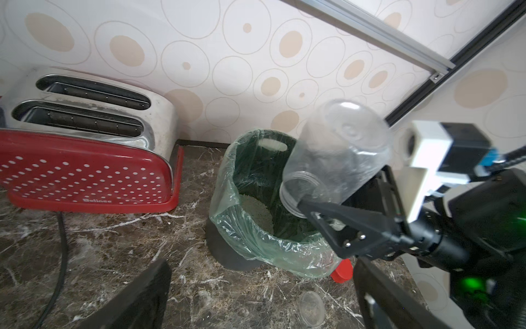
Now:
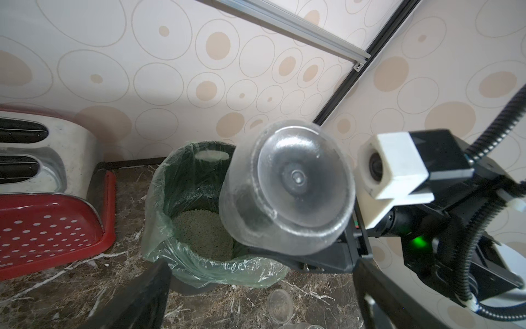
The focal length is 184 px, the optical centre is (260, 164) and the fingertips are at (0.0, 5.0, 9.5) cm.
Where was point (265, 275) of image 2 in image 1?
[314, 265]
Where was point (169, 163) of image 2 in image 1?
[240, 143]
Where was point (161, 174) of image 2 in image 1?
[233, 150]
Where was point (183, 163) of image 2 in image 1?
[248, 146]
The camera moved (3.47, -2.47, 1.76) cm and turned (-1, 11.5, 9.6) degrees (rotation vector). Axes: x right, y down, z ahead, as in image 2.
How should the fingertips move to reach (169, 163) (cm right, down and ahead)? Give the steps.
In image 1: (240, 143)
Lens distortion: small
Without the rotation = (240, 143) rotated by (1, -11.5, -9.6) degrees = (198, 146)
Shift in x = 198 - 169 = 29 px
Pixels from centre = 198 - 260 = -62 px
Depth = (focal length * move right - pixels from centre * move ahead) / shift = (184 * 3.47 - (-62) * 1.76) / 29 = (638.48 - (-109.12)) / 29 = 747.6 / 29 = 25.8 cm
Right of the camera = (x - centre x) * depth / focal length = (169 - 260) * 25.8 / 184 = -12.8 cm
Down from the camera = (y - centre y) * depth / focal length = (163 - 164) * 25.8 / 184 = -0.1 cm
From the fingertips = (right, down, depth) - fingertips = (-12.8, -0.1, 25.8) - (0.0, 5.0, 9.5) = (-12.8, -5.1, 16.3) cm
Would closing now pinch that exact spot? no
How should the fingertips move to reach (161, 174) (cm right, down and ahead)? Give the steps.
In image 1: (233, 150)
Lens distortion: small
Without the rotation = (233, 150) rotated by (1, -11.5, -9.6) degrees = (191, 154)
Shift in x = 191 - 161 = 30 px
Pixels from centre = 191 - 260 = -69 px
Depth = (focal length * move right - pixels from centre * move ahead) / shift = (184 * 3.47 - (-69) * 1.76) / 30 = (638.48 - (-121.44)) / 30 = 759.92 / 30 = 25.3 cm
Right of the camera = (x - centre x) * depth / focal length = (161 - 260) * 25.3 / 184 = -13.6 cm
Down from the camera = (y - centre y) * depth / focal length = (174 - 164) * 25.3 / 184 = 1.4 cm
From the fingertips = (right, down, depth) - fingertips = (-13.6, 1.4, 25.3) - (0.0, 5.0, 9.5) = (-13.6, -3.6, 15.8) cm
Would closing now pinch that exact spot? no
